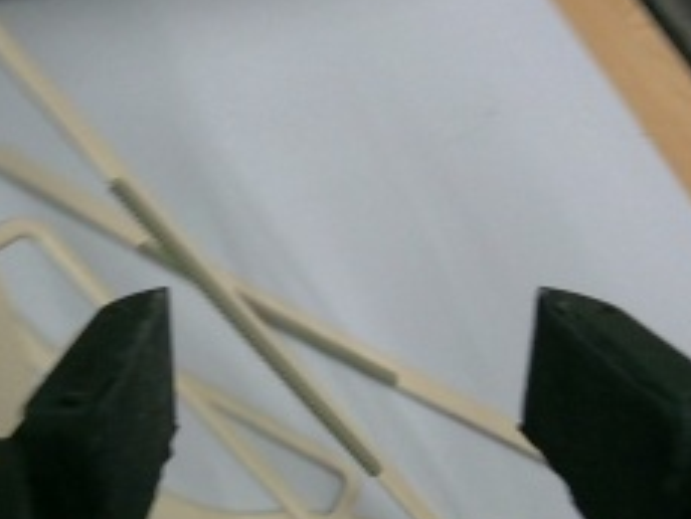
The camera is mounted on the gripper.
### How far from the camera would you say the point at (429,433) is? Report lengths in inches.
12.9 inches, roughly.

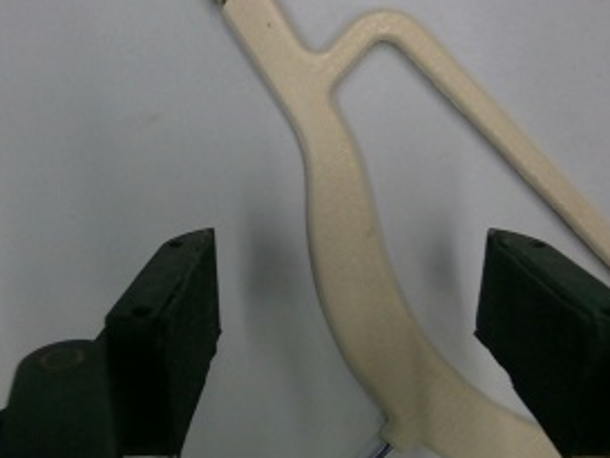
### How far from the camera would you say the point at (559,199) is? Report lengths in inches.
4.6 inches, roughly.

